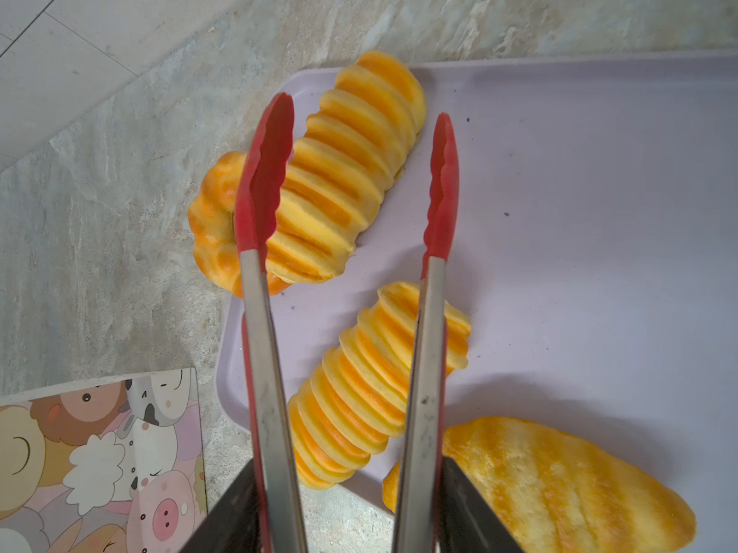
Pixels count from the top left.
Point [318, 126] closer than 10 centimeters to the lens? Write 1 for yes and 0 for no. 0
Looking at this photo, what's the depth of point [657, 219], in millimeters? 171 millimeters.
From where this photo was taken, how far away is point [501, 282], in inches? 7.6 inches.
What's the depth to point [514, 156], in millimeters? 197 millimeters.
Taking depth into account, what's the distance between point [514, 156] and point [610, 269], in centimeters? 7.9 centimeters.
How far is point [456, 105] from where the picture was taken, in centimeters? 21.2 centimeters.
